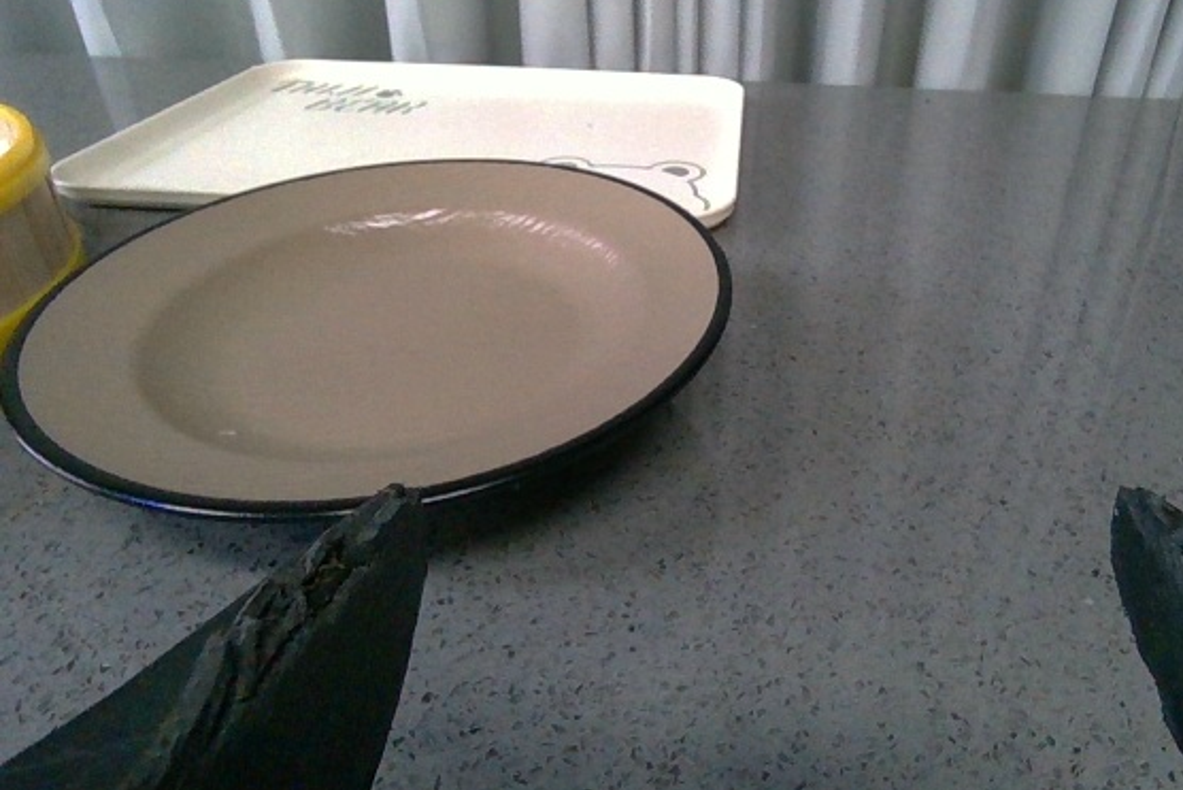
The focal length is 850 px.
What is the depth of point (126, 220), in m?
0.445
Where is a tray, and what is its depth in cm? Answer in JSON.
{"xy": [301, 118], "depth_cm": 60.4}
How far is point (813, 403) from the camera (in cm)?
31.7
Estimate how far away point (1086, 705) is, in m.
0.207
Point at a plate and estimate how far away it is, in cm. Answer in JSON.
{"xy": [441, 331], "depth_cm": 32.0}
